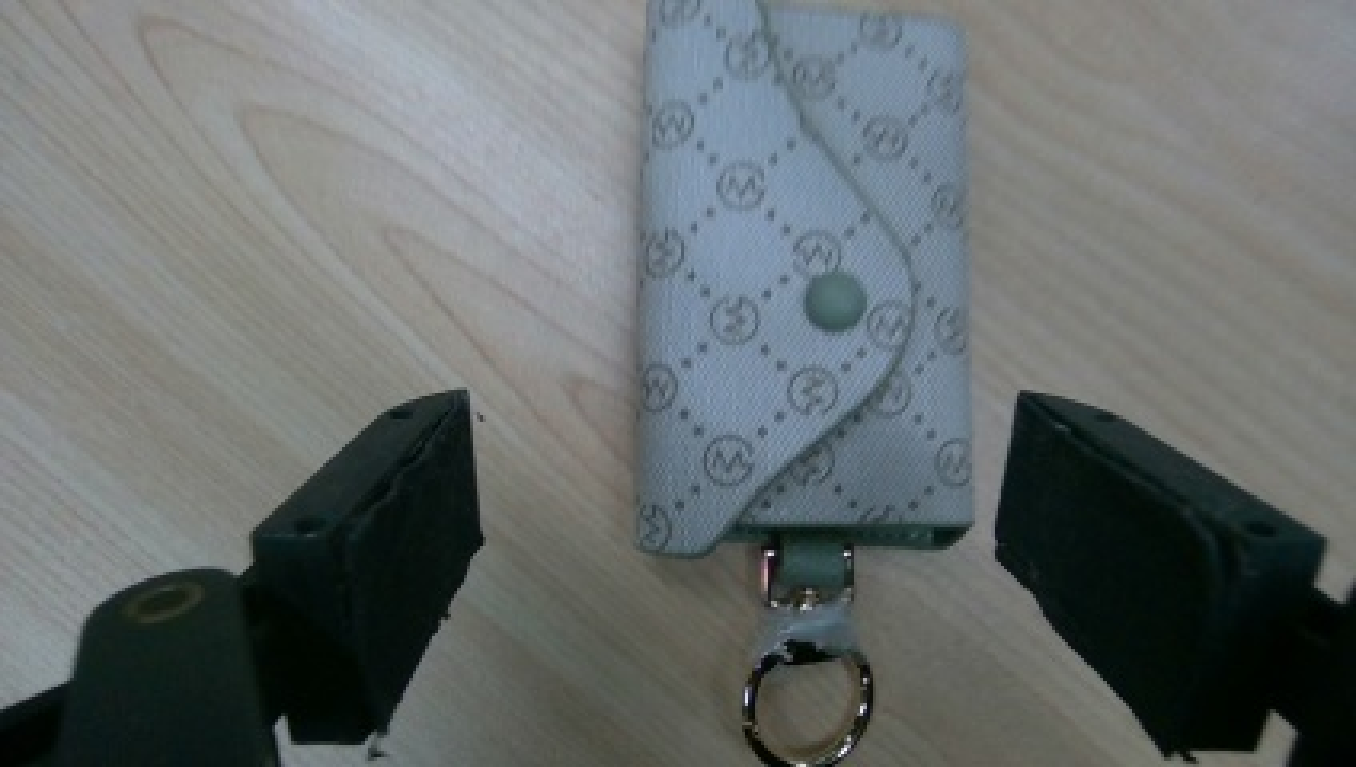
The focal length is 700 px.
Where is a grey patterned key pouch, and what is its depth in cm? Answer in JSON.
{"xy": [807, 317], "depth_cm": 12.0}
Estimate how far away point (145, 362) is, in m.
0.137
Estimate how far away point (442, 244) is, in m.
0.143
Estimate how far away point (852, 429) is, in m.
0.123
